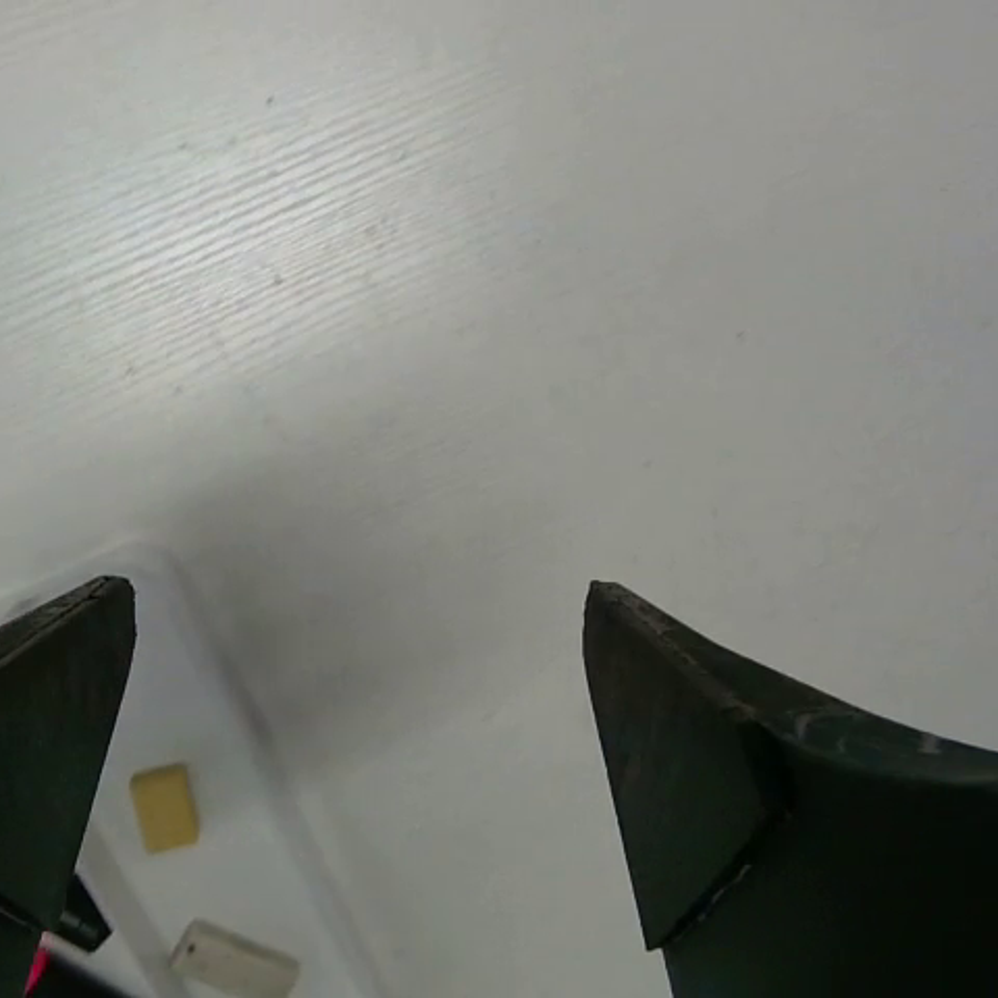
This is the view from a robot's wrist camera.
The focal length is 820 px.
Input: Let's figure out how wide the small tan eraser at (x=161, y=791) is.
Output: 2.4 centimeters
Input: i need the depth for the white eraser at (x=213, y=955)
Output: 36.7 centimeters
